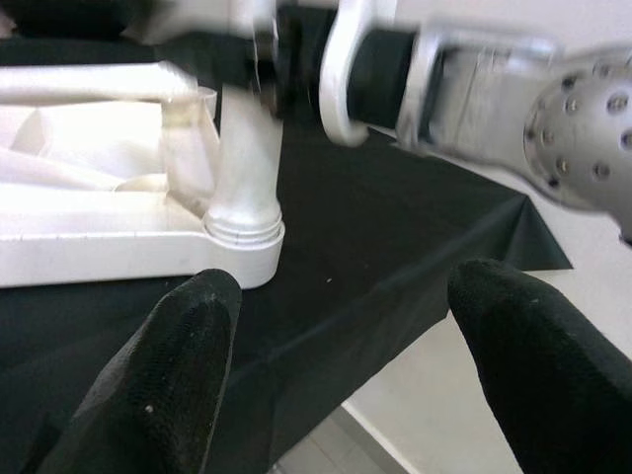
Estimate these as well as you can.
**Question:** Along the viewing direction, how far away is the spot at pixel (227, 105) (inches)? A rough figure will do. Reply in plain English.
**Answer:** In camera coordinates, the spot at pixel (227, 105) has a depth of 10 in.

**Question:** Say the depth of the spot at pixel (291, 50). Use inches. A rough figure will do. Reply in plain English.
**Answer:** The spot at pixel (291, 50) is at a depth of 8 in.

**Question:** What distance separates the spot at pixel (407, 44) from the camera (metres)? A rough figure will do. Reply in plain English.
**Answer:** The spot at pixel (407, 44) has a depth from the camera of 0.18 m.

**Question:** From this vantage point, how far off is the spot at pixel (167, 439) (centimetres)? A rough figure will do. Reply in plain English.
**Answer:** Looking through the camera, the spot at pixel (167, 439) is about 6 cm away.

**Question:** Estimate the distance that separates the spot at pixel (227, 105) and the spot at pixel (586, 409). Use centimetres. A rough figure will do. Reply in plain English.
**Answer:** Measured in 3D, the distance from the spot at pixel (227, 105) to the spot at pixel (586, 409) is 24 cm.

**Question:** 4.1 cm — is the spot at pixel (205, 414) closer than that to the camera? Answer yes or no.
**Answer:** no

